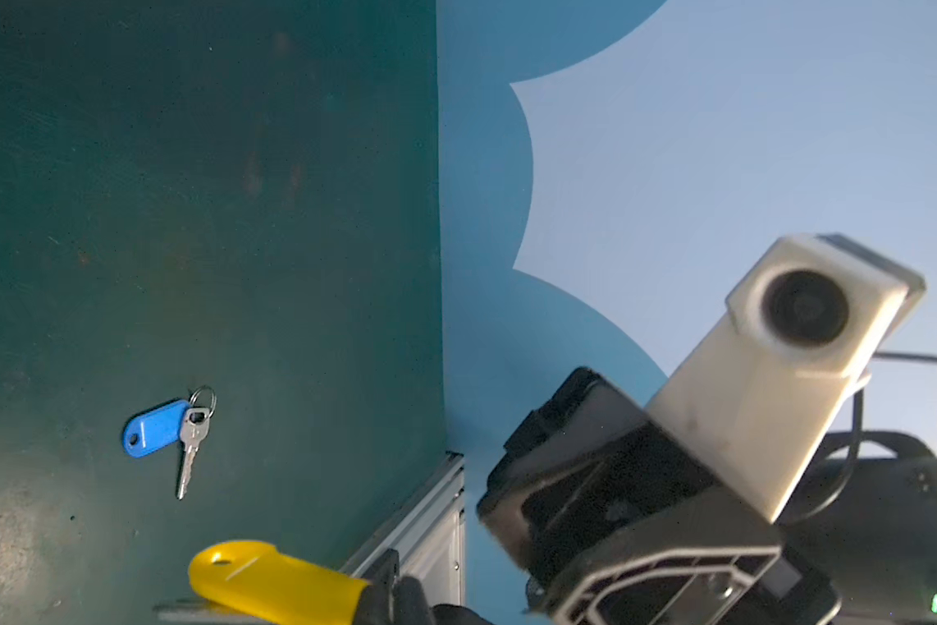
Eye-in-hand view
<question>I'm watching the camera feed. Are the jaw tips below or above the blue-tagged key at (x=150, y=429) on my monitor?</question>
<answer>Below</answer>
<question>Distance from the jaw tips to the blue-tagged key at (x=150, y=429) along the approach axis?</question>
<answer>About 19.2 cm</answer>
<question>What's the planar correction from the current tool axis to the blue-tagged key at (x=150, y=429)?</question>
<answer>Left 13.3 cm / down 12.1 cm</answer>
